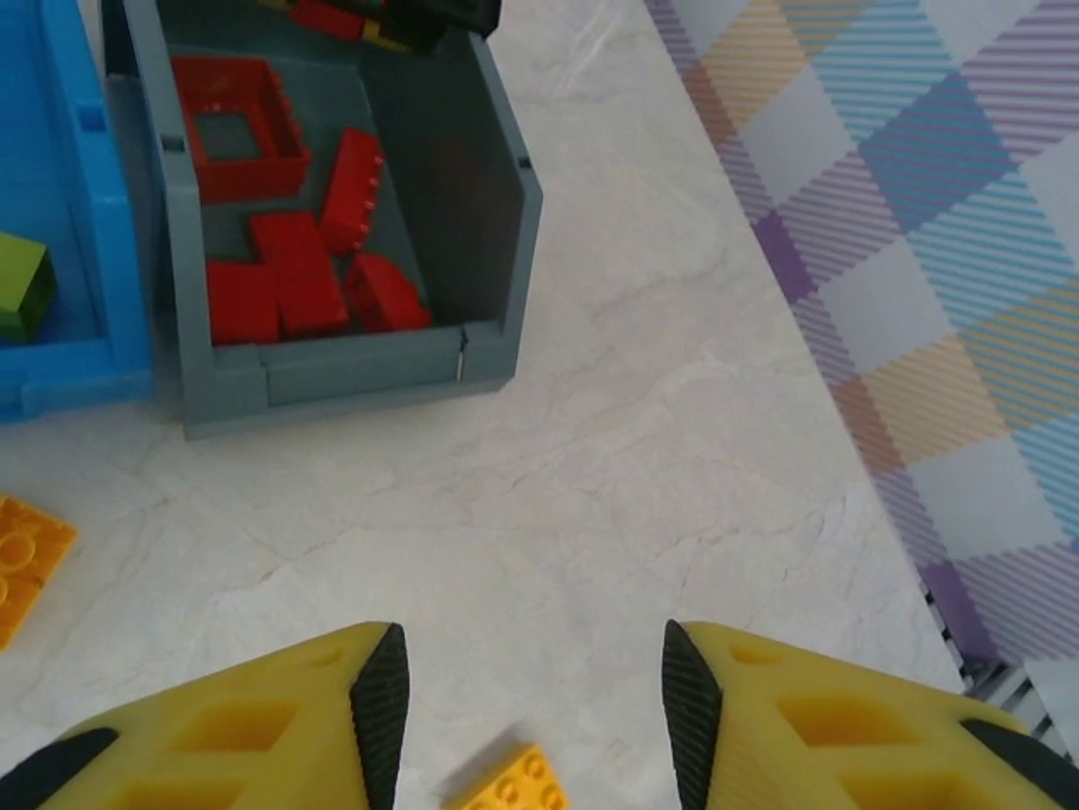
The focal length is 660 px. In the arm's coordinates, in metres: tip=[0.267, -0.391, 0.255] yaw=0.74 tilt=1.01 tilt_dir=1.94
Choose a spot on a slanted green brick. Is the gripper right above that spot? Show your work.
Slanted green brick: at (27, 279)
Where the gripper would land: (259, 705)
Error right in the picture ≈ -0.117 m
Error up in the picture ≈ 0.150 m
Picture right, in the arm's axes = (cos(yaw), sin(yaw)) = (cos(0.74), sin(0.74)) = (0.738, 0.674)
Picture up, in the arm's axes = (-sin(yaw), cos(yaw)) = (-0.674, 0.738)
Move = error right × picture right + error up × picture up = -0.117 × (0.738, 0.674) + 0.150 × (-0.674, 0.738) = (-0.187, 0.032) m
Goal = tip + move = (0.267, -0.391) + (-0.187, 0.032) = (0.080, -0.359) m
Distance to move = √((-0.187)² + 0.032²) = 0.190 m
Lined up (within 0.02 m)? 0.190 ≥ 0.02, so no
